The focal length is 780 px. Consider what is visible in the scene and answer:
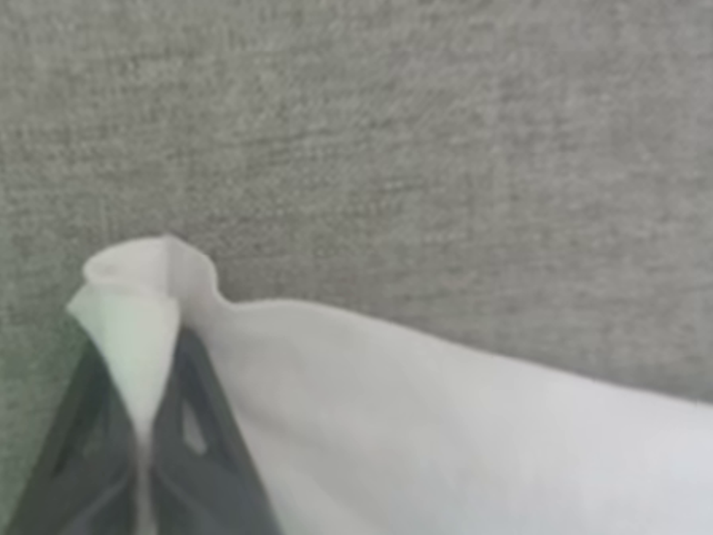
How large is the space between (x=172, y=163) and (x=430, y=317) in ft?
0.112

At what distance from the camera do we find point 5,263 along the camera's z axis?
7.6 cm

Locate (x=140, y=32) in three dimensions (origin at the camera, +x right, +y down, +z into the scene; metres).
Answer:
(-0.022, -0.024, 0.078)

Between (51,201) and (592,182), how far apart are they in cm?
5.9

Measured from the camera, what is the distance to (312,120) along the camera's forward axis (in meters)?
0.084

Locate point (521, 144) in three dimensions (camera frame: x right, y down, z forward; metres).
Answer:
(0.017, -0.013, 0.092)

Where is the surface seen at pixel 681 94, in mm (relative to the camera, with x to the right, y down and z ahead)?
(35, -19, 97)

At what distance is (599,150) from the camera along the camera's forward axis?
0.309ft

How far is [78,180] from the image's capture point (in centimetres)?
7.8

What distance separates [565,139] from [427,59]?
0.018 metres

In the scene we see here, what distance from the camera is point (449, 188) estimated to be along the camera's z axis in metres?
0.090

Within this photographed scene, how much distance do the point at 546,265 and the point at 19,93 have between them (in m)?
0.060

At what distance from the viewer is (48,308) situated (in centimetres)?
7.8

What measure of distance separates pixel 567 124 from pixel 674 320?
0.027m

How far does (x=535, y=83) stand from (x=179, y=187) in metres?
0.040

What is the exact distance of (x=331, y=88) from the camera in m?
0.085

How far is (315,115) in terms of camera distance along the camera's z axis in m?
0.084

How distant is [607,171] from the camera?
95mm
